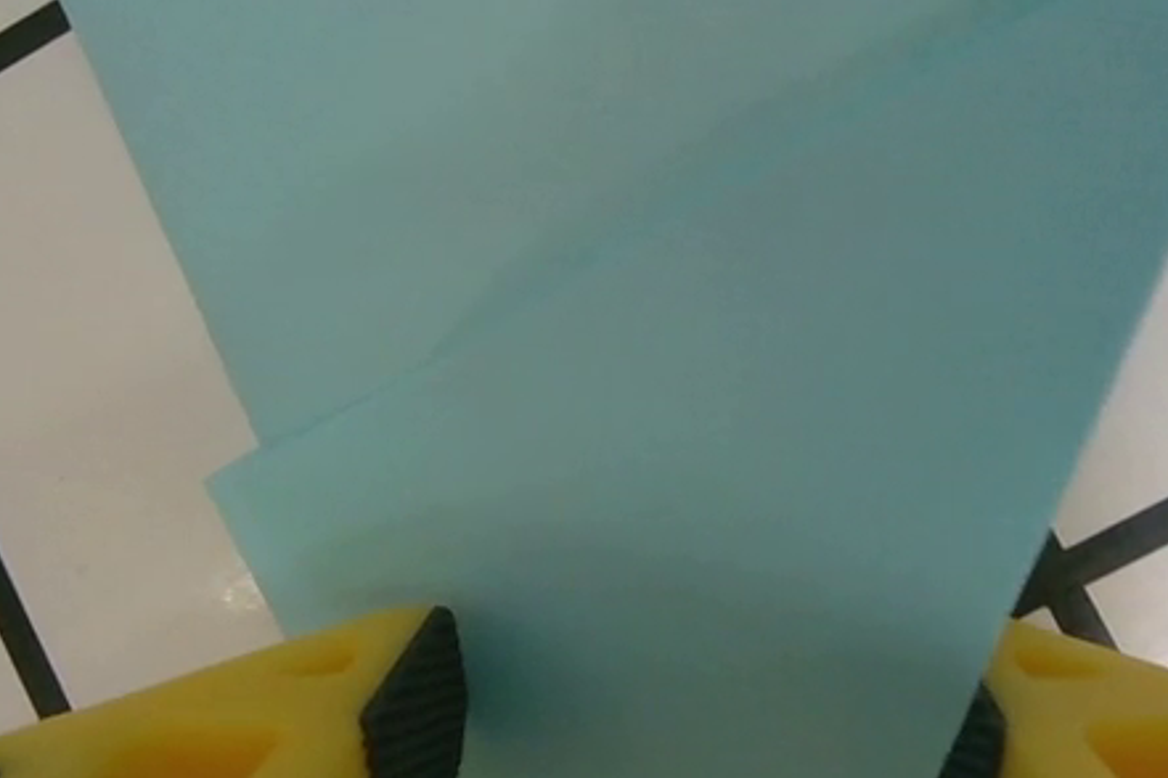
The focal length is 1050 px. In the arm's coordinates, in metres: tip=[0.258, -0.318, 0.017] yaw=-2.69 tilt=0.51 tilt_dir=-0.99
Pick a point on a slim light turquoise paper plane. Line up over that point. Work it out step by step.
Slim light turquoise paper plane: pixel (671, 70)
Where the gripper would land: (691, 634)
Offset right in the image ≈ -0.002 m
Offset up in the image ≈ 0.055 m
Image right, in the arm's axes = (cos(yaw), sin(yaw)) = (cos(-2.69), sin(-2.69)) = (-0.900, -0.436)
Image up, in the arm's axes = (-sin(yaw), cos(yaw)) = (0.436, -0.900)
Move = offset right × image right + offset up × image up = -0.002 × (-0.900, -0.436) + 0.055 × (0.436, -0.900) = (0.026, -0.049) m
Goal = tip + move = (0.258, -0.318) + (0.026, -0.049) = (0.284, -0.367) m
Distance to move = √(0.026² + (-0.049)²) = 0.055 m
Lined up before the move (within 0.02 m)? 0.055 ≥ 0.02, so no
